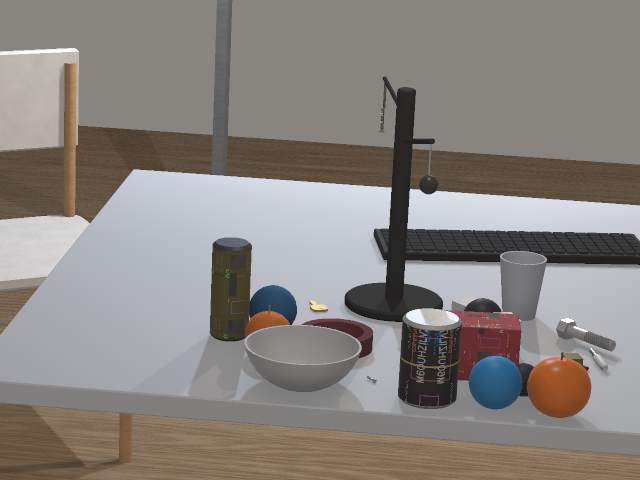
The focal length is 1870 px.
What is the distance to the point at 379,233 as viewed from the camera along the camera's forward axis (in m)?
3.01

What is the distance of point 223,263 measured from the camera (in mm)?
2495

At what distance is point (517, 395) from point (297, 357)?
0.992 feet

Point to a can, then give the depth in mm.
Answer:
(230,288), 2503 mm

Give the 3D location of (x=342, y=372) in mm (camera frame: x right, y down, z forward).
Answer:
(28, 166, 2339)

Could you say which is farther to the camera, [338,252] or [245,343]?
[338,252]

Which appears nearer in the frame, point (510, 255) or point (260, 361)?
point (260, 361)

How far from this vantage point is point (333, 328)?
2.56 m

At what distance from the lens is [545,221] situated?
317.9cm

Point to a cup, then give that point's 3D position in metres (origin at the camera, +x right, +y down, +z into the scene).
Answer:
(521, 282), at (0.286, 0.060, 2.645)

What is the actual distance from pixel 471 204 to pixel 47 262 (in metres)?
1.11

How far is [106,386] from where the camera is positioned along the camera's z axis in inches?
92.45

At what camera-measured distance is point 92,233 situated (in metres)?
2.99

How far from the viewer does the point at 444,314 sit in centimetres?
233.8

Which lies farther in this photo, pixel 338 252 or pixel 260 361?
pixel 338 252

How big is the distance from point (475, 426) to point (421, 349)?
0.12 metres

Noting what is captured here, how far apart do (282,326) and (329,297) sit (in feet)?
0.98

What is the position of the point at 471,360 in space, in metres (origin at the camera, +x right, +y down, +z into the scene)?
(0.196, 0.156, 2.419)

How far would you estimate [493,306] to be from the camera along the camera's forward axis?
256.5cm
